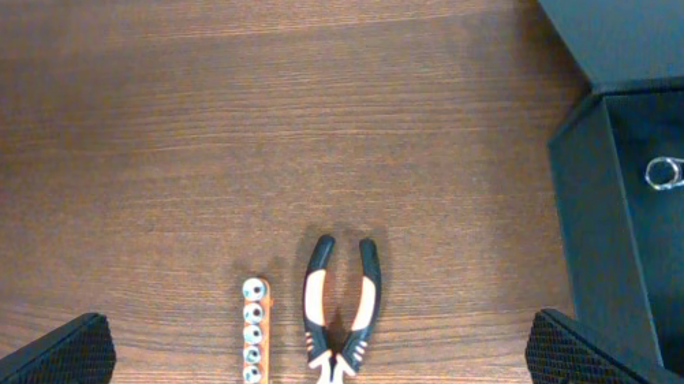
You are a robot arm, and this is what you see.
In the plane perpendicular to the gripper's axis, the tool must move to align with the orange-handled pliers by 0.5 inches right and 6.6 inches down.
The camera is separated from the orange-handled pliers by 11.5 inches.
